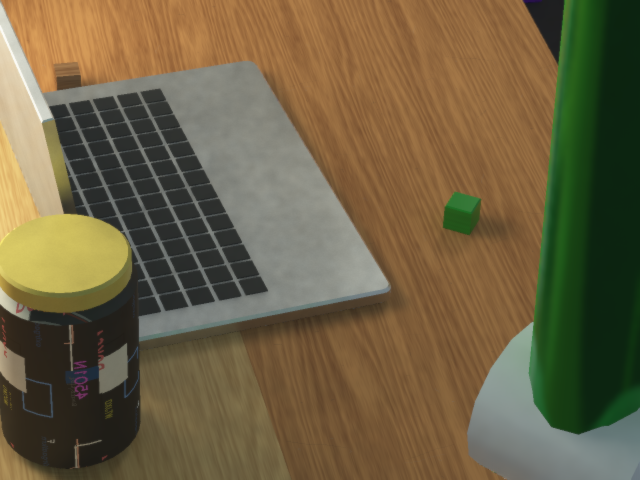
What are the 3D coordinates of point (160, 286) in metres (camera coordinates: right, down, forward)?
(-0.109, 0.032, 1.407)

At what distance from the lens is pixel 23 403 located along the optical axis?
4.095ft

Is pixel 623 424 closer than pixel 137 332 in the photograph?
Yes

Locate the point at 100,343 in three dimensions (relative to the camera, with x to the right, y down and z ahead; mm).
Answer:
(-130, 61, 1220)

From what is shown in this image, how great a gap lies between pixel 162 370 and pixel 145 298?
0.204ft

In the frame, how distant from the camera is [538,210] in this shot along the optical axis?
4.980 ft

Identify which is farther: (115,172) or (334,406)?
(115,172)

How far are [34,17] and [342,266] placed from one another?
16.70 inches

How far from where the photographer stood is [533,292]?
4.725 feet

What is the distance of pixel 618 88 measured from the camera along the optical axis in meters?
0.92

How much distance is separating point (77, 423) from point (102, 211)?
25.9cm

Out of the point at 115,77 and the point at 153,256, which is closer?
the point at 153,256

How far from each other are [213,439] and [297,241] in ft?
0.66

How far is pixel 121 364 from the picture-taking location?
1.24 meters

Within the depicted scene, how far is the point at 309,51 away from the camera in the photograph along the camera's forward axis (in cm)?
168.1

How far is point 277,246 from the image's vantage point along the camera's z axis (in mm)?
1449

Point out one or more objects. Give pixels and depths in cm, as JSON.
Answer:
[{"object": "block", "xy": [461, 213], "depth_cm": 148.1}, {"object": "jar", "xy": [68, 341], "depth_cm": 121.0}]

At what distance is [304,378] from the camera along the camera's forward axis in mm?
1358
